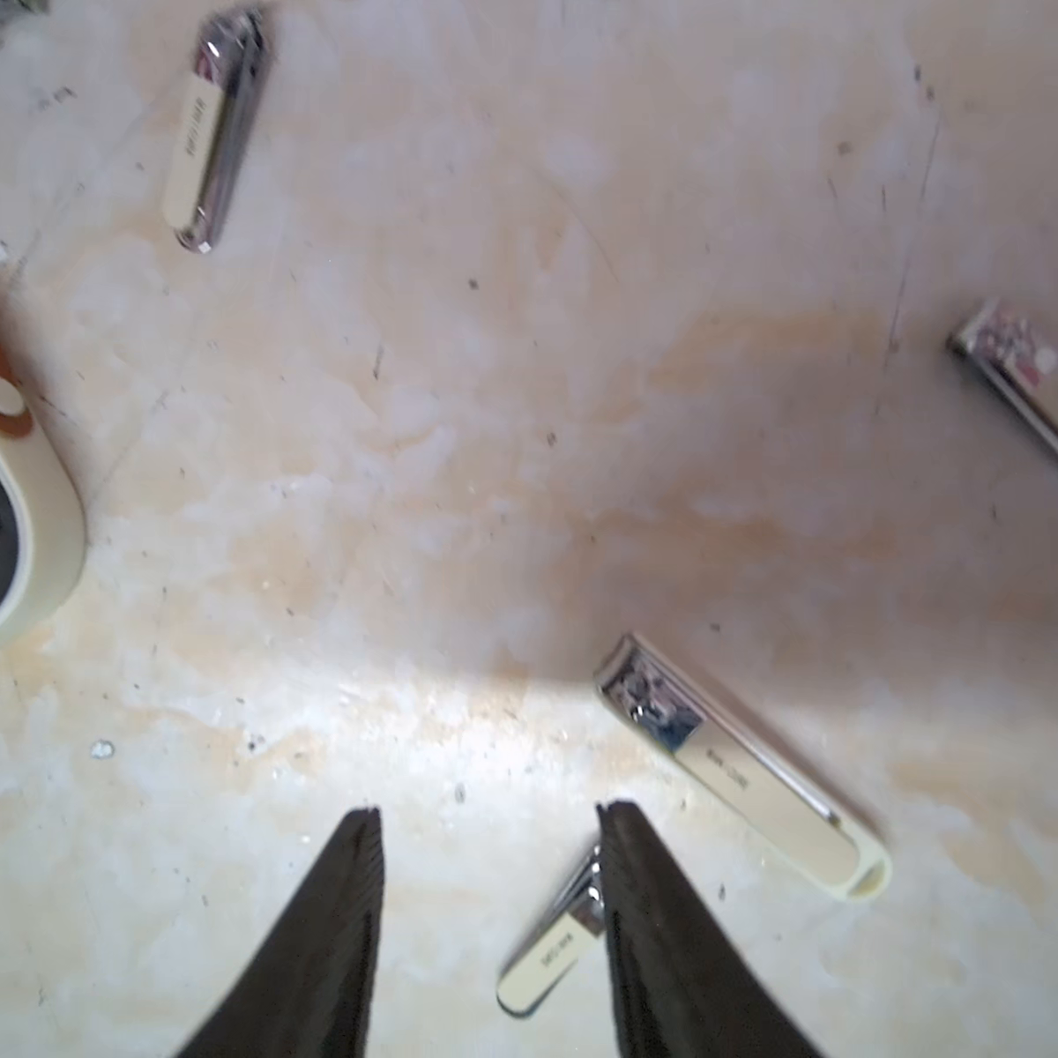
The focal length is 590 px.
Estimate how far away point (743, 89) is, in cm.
15.4
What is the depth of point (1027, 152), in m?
0.15
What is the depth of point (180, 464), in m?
0.18
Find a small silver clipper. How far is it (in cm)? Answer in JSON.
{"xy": [229, 60], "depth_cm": 16.0}
